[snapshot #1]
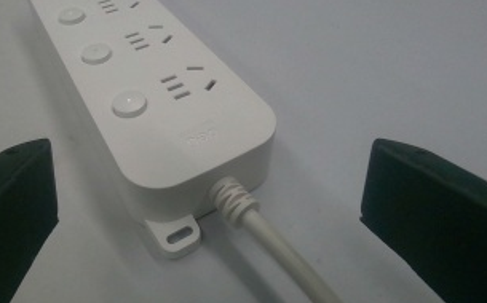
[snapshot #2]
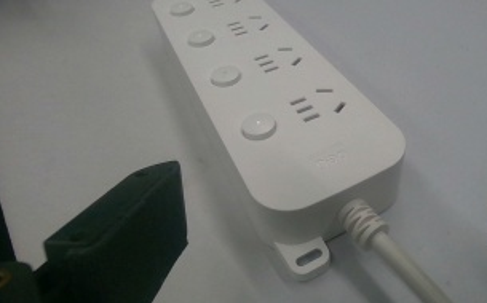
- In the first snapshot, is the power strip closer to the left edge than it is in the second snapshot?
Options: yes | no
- yes
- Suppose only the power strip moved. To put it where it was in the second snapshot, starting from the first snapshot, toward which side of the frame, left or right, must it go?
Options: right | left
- right
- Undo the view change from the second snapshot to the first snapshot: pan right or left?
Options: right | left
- left
